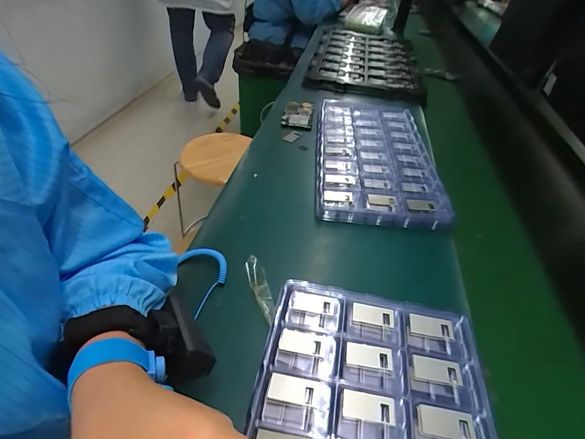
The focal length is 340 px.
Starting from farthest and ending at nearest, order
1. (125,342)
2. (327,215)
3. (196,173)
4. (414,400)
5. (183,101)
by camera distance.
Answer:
(183,101), (196,173), (327,215), (414,400), (125,342)

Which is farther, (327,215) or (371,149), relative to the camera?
(371,149)

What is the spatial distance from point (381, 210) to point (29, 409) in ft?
1.465

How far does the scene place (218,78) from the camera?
2.063 m

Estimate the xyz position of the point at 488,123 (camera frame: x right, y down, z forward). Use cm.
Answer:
(59.3, -29.0, 102.7)

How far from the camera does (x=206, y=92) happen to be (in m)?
2.144

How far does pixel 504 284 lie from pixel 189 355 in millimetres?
449

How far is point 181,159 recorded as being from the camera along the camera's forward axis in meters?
1.056

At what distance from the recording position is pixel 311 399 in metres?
0.297

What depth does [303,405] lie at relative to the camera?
0.294 meters

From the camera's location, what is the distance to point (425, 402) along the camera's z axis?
297 millimetres

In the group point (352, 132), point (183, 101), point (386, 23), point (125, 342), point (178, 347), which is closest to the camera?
point (125, 342)

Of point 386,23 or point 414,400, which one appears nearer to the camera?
point 414,400

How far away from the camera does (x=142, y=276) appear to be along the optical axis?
28.0 cm

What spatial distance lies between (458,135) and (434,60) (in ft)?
0.851

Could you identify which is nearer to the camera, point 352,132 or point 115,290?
point 115,290

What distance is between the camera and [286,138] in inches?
26.88

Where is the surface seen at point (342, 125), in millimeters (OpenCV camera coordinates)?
(105, -198, 711)

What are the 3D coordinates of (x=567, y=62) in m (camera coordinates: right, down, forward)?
(0.659, -0.375, 0.812)

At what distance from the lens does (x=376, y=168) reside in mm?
599

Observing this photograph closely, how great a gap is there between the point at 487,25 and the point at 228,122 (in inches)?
59.86

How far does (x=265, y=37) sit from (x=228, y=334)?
144.9 centimetres

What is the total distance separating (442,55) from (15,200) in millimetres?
1229
